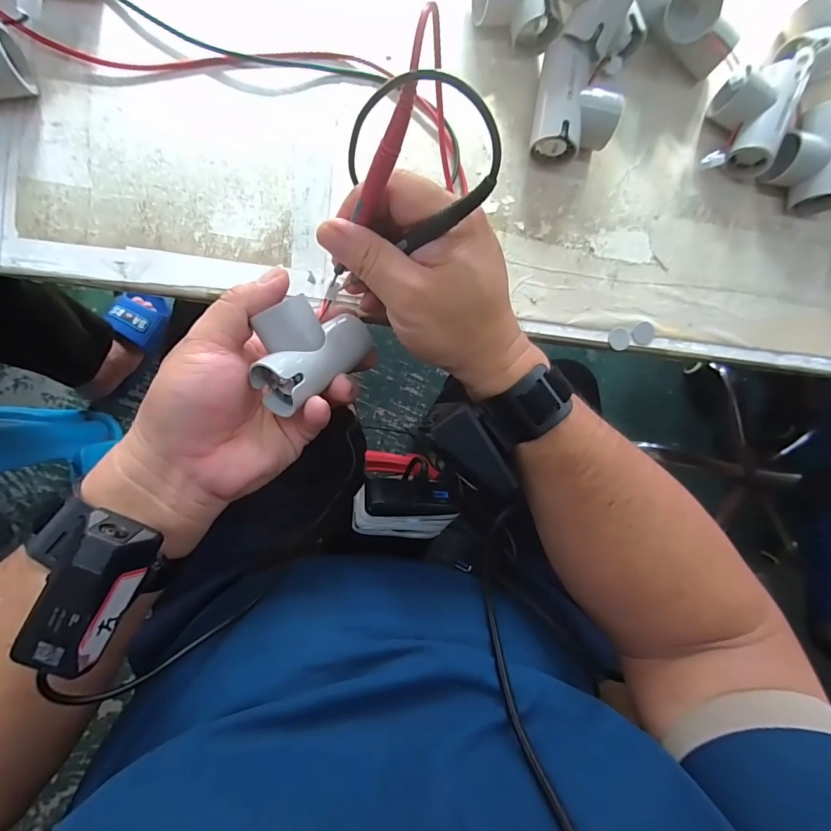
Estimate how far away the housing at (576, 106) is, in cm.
29.4
